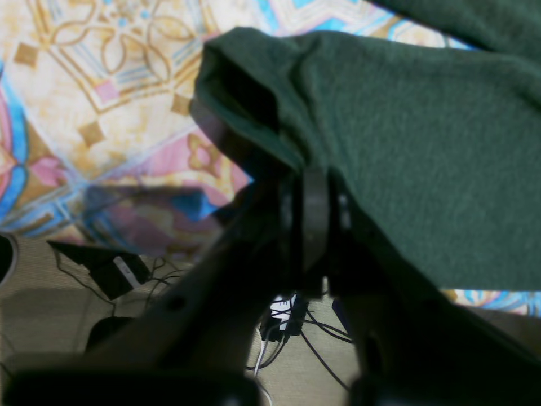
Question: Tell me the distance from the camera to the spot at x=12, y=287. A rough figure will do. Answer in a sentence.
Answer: I'd say 849 mm.

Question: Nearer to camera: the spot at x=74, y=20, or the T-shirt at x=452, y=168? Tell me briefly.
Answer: Going with the spot at x=74, y=20.

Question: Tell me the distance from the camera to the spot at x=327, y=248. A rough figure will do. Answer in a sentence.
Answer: I'd estimate 95 mm.

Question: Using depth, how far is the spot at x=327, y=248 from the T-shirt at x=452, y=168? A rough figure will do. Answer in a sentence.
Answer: I'd say 99 mm.

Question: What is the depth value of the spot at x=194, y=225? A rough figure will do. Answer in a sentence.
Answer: The spot at x=194, y=225 sits about 137 mm away.

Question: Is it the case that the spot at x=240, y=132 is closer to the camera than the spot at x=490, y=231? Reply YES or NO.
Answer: YES.

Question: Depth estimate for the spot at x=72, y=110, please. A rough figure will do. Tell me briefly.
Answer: 125 mm.

